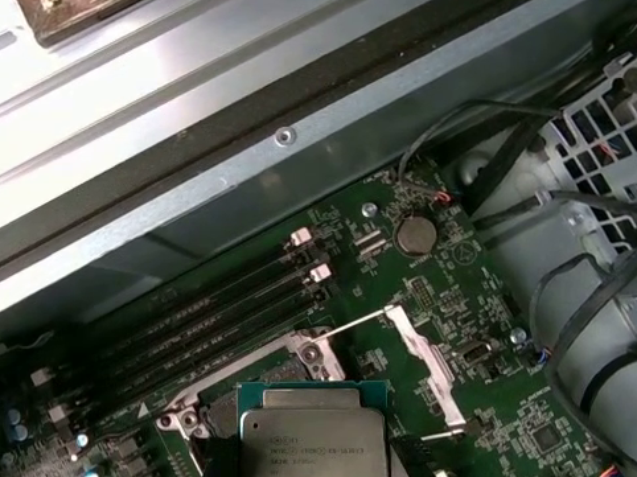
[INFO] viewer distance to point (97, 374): 264mm
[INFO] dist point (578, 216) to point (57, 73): 307mm
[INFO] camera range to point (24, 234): 125mm
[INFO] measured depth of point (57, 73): 296mm
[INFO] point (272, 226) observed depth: 275mm
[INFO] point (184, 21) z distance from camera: 302mm
